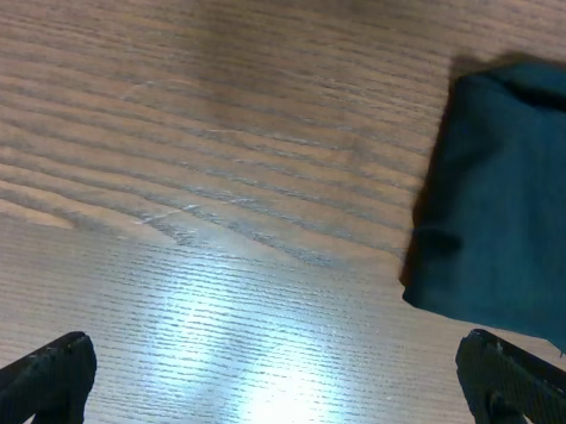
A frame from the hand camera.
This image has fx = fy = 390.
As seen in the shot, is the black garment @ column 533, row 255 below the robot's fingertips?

no

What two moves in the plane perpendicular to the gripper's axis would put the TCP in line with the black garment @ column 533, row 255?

15.7 cm right, then 5.3 cm down

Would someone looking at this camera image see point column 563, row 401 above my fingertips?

no

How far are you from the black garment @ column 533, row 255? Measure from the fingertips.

21.0 cm

